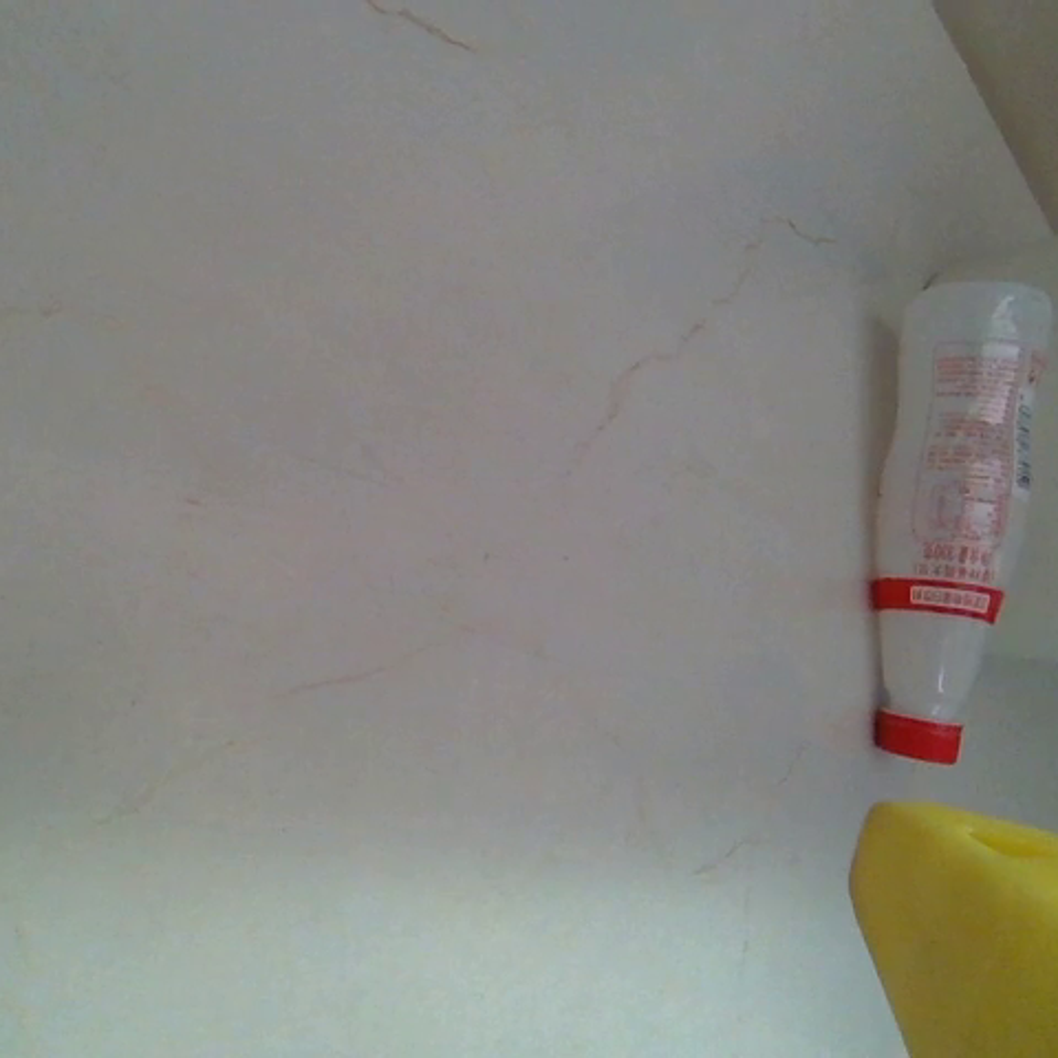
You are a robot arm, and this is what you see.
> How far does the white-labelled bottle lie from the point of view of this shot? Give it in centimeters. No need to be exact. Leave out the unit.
35
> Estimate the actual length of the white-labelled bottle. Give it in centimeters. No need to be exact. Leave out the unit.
20
